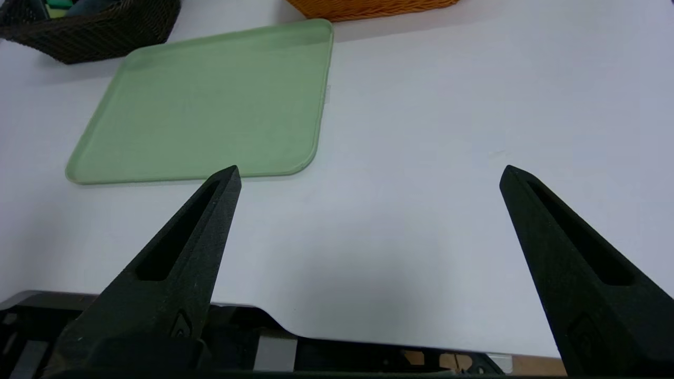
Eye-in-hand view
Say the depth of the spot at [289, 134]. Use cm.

around 42.5 cm

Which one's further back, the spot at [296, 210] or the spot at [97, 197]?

the spot at [97, 197]

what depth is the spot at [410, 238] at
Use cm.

around 32.9 cm

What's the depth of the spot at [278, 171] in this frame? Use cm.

around 40.2 cm

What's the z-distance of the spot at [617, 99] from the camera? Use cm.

around 34.5 cm

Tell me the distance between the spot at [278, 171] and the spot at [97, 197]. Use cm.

around 26.3 cm

